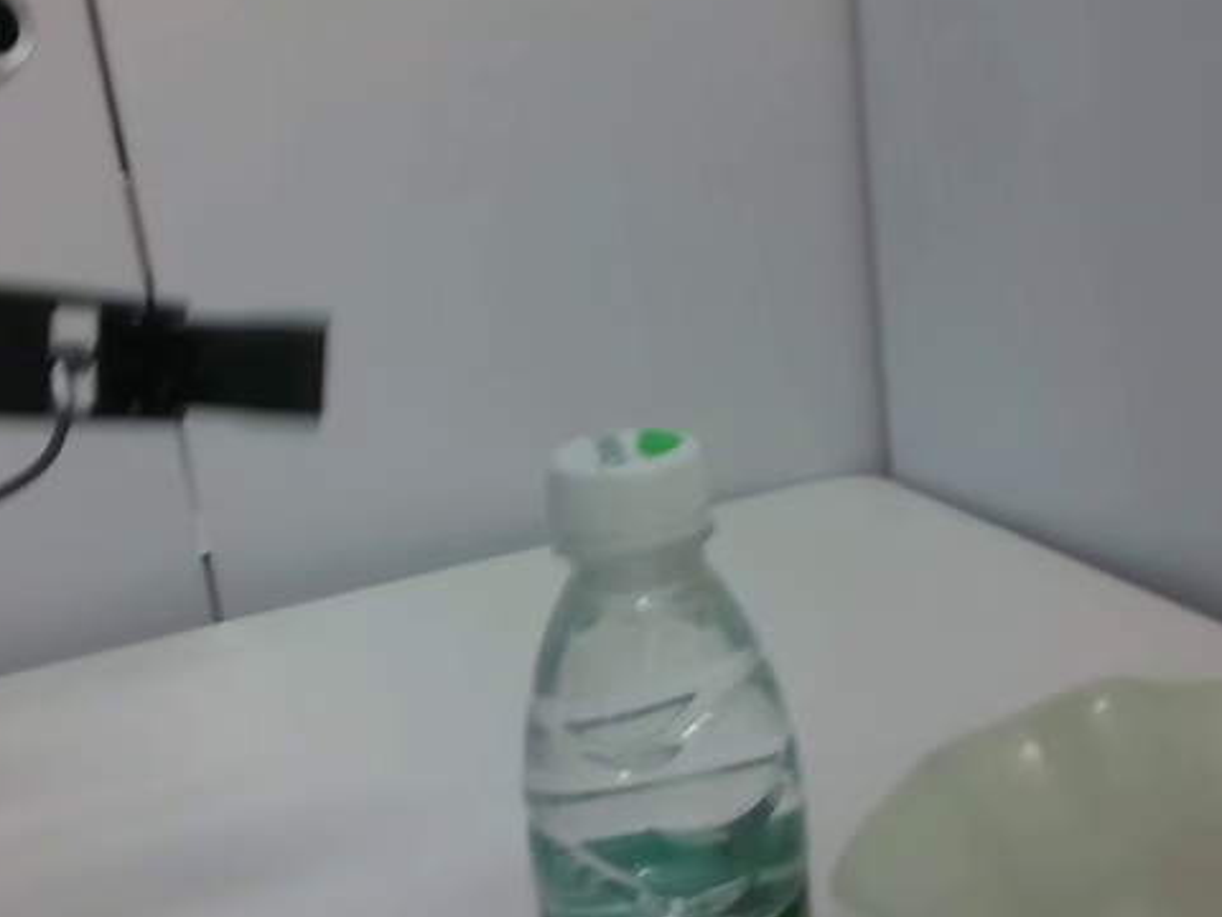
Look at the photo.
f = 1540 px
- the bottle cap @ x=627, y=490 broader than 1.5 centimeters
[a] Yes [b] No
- a
